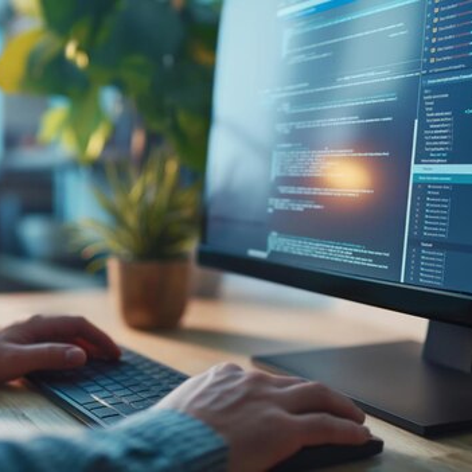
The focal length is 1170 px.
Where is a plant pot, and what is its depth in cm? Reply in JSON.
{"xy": [149, 292], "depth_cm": 155.3}
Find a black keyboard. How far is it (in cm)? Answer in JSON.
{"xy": [109, 387], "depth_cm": 116.3}
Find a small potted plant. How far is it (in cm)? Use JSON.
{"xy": [145, 240], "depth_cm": 160.3}
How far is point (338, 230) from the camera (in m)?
1.237
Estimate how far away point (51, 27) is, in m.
1.713
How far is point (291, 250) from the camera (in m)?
1.312
